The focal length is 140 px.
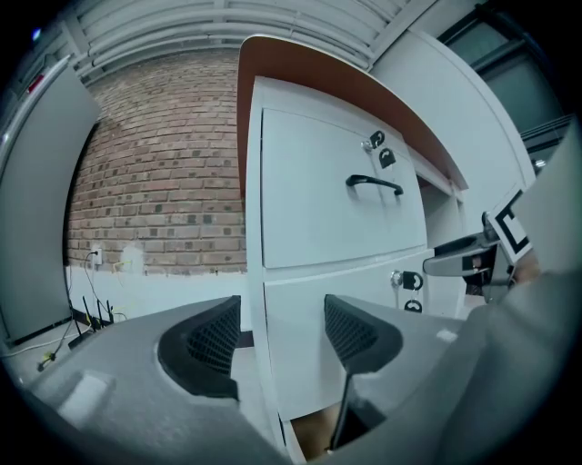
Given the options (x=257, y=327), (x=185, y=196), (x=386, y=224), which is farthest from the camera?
(x=185, y=196)

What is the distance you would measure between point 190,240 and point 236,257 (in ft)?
0.758

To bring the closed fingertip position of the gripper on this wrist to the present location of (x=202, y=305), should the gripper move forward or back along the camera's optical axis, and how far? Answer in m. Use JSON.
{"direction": "back", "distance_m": 0.039}

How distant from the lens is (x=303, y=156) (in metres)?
0.132

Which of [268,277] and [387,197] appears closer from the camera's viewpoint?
[268,277]

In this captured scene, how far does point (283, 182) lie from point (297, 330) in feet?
0.462

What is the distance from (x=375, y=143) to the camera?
0.149 m

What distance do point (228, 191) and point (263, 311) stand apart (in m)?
0.636

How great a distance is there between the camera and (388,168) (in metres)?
0.179

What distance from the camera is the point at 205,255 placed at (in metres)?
0.566

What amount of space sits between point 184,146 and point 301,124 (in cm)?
78.5

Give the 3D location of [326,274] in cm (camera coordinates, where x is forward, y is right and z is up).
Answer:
(12.7, 3.9, -4.4)

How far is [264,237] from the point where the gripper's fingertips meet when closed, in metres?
0.054

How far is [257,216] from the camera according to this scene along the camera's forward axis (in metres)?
0.112

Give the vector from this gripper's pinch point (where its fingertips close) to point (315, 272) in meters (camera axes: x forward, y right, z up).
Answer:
(0.013, 0.018, 0.013)

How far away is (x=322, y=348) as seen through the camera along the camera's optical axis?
4.64 inches

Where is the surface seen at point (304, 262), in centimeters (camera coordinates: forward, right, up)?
(12.0, 1.6, -3.0)

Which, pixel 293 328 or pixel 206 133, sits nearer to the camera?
pixel 293 328

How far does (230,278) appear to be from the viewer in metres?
0.582

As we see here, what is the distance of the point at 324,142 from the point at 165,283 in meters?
0.779

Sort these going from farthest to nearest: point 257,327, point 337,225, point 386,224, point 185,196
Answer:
point 185,196 > point 386,224 > point 337,225 > point 257,327

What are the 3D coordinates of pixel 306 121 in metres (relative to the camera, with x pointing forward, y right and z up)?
(0.140, 0.023, 0.132)

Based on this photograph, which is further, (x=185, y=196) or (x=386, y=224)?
(x=185, y=196)

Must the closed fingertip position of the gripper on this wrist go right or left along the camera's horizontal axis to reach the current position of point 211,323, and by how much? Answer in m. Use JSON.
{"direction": "left", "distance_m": 0.047}

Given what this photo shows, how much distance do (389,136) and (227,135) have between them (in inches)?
30.45

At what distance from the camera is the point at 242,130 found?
24.1cm

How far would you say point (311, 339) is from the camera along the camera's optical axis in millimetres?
116
